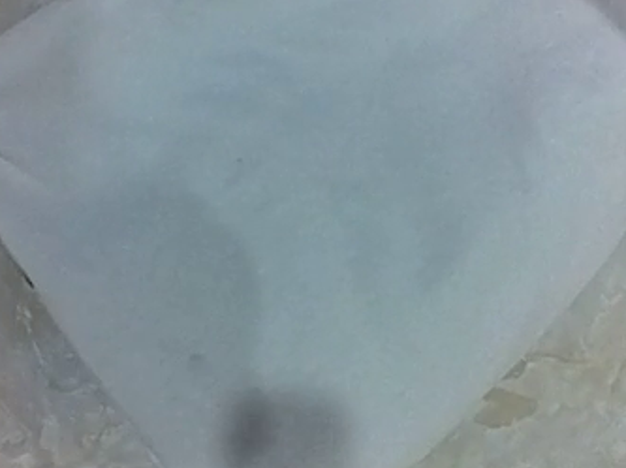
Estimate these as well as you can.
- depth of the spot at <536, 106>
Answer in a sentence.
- The spot at <536, 106> is at a depth of 222 mm.
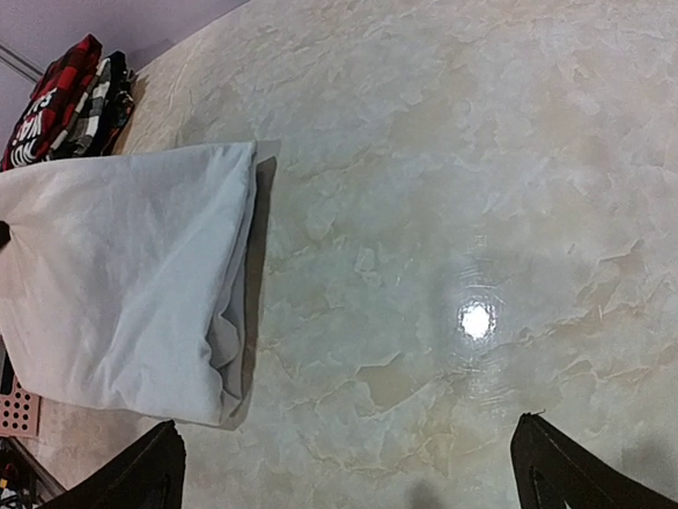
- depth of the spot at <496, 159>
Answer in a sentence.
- The spot at <496, 159> is at a depth of 229 mm.
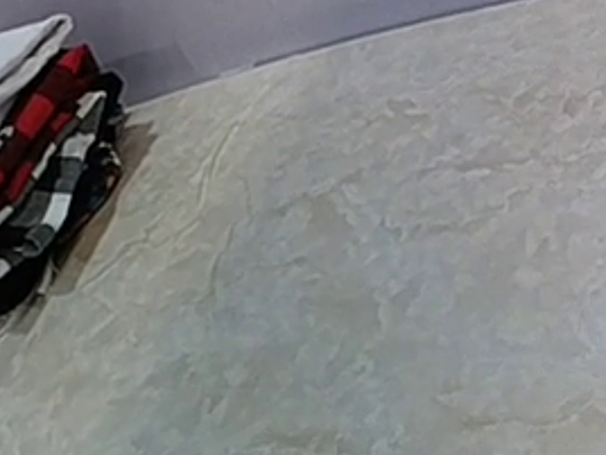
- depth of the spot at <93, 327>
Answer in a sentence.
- The spot at <93, 327> is at a depth of 549 mm.
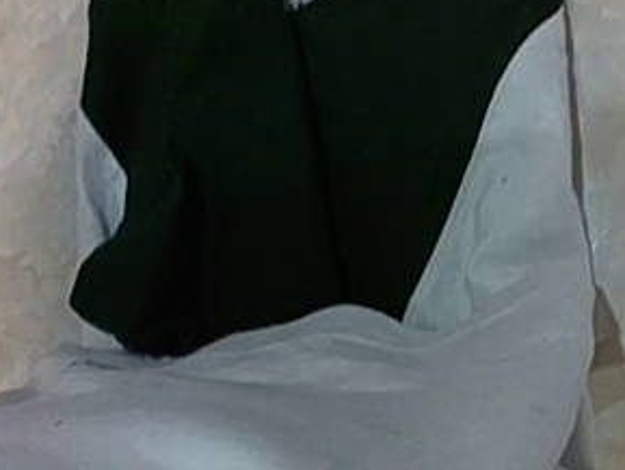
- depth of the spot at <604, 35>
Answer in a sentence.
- The spot at <604, 35> is at a depth of 280 mm.
